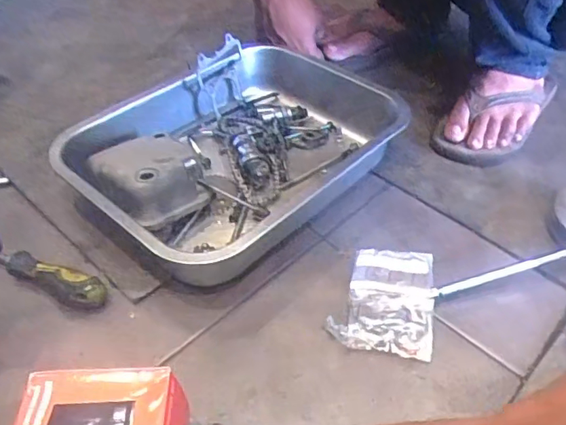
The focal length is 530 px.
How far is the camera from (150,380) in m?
0.277

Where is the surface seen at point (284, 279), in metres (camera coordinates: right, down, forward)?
(0.001, 0.067, 0.536)

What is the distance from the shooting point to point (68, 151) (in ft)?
1.879

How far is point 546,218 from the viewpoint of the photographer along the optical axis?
584mm

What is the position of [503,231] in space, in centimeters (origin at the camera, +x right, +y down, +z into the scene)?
(24.0, 2.1, 58.0)

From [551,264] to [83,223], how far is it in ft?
1.611

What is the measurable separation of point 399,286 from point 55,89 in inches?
24.93

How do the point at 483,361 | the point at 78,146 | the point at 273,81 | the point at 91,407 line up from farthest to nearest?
the point at 273,81 → the point at 78,146 → the point at 483,361 → the point at 91,407

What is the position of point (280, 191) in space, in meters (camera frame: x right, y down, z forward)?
(-0.003, -0.025, 0.627)

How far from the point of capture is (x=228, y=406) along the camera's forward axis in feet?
1.434

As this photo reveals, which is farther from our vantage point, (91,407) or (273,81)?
(273,81)

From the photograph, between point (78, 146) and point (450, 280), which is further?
point (78, 146)

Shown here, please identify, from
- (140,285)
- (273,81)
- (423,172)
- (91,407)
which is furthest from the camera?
(273,81)

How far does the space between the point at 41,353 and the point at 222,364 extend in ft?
0.546

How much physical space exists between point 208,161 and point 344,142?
17.4 centimetres

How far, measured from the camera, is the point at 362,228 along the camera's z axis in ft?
1.920

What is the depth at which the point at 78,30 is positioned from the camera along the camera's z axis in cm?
97.3

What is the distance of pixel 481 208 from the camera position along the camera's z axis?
60.9 cm

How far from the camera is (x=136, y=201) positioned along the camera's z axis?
52.4 centimetres

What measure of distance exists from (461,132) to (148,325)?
0.435m

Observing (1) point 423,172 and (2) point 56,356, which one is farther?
(1) point 423,172

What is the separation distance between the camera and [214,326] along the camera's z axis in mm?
492

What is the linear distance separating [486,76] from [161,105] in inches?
16.58
